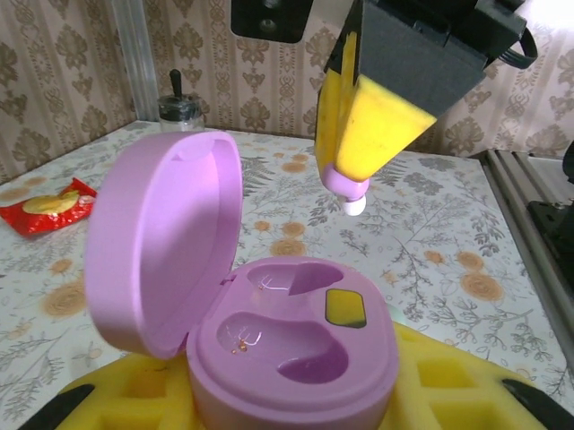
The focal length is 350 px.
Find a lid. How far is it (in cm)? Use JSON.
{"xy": [164, 226], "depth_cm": 7.1}
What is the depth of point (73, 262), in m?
0.370
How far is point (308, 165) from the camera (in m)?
0.588
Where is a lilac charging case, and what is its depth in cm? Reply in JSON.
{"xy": [326, 366], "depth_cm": 6.4}
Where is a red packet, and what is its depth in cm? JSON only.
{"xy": [42, 214], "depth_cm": 40.6}
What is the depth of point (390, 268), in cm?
37.1
